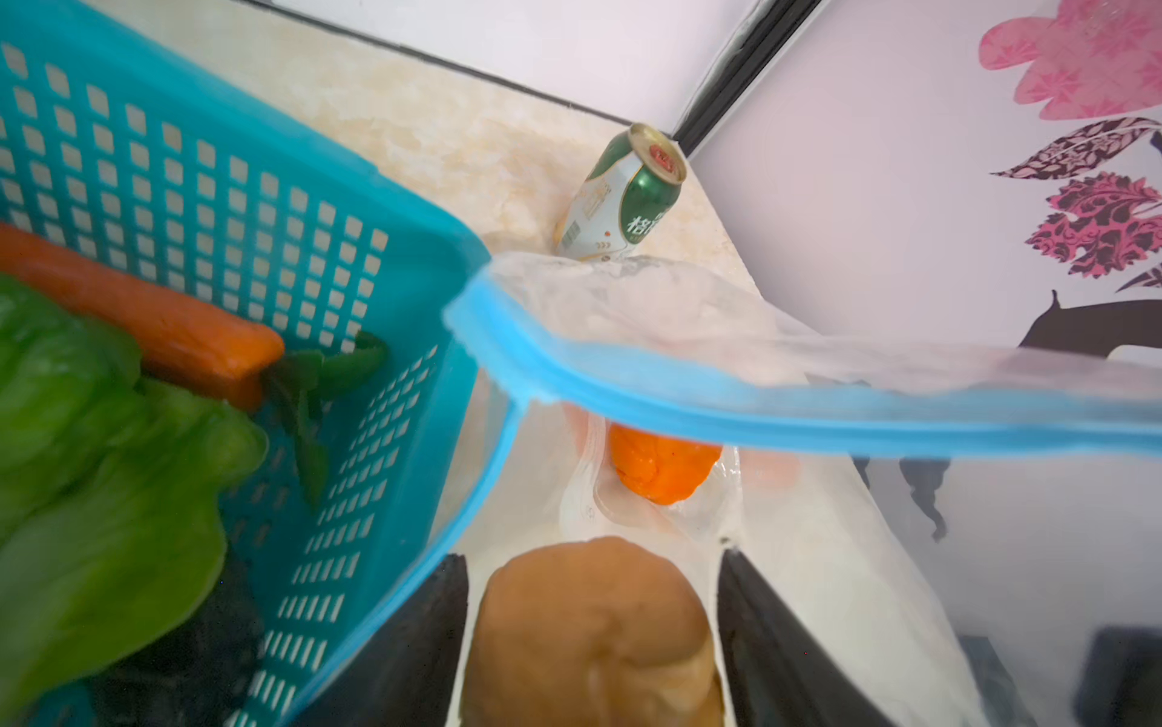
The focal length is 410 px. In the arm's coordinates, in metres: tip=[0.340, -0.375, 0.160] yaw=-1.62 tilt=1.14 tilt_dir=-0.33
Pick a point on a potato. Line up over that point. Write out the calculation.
Potato: at (597, 628)
Spot straight below the gripper: (584, 581)
Error right in the picture: about -0.003 m
Error up in the picture: about -0.009 m
Picture right, in the arm's axes = (cos(yaw), sin(yaw)) = (cos(-1.62), sin(-1.62)) = (-0.049, -0.999)
Picture up, in the arm's axes = (-sin(yaw), cos(yaw)) = (0.999, -0.049)
Move = error right * picture right + error up * picture up = -0.003 * (-0.049, -0.999) + (-0.009) * (0.999, -0.049) = (-0.009, 0.003) m
Target = tip + move = (0.340, -0.375) + (-0.009, 0.003) = (0.331, -0.372) m
Distance to move = sqrt((-0.009)^2 + 0.003^2) = 0.009 m
Lined up already (within 0.02 m)? 0.009 < 0.02, so yes
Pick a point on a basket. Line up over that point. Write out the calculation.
Basket: at (252, 207)
Spot straight below the gripper: (584, 581)
Error right in the picture: about -0.113 m
Error up in the picture: about 0.127 m
Picture right, in the arm's axes = (cos(yaw), sin(yaw)) = (cos(-1.62), sin(-1.62)) = (-0.049, -0.999)
Picture up, in the arm's axes = (-sin(yaw), cos(yaw)) = (0.999, -0.049)
Move = error right * picture right + error up * picture up = -0.113 * (-0.049, -0.999) + 0.127 * (0.999, -0.049) = (0.132, 0.107) m
Target = tip + move = (0.340, -0.375) + (0.132, 0.107) = (0.472, -0.268) m
Distance to move = sqrt(0.132^2 + 0.107^2) = 0.170 m
Lined up already (within 0.02 m)? 0.170 >= 0.02, so no
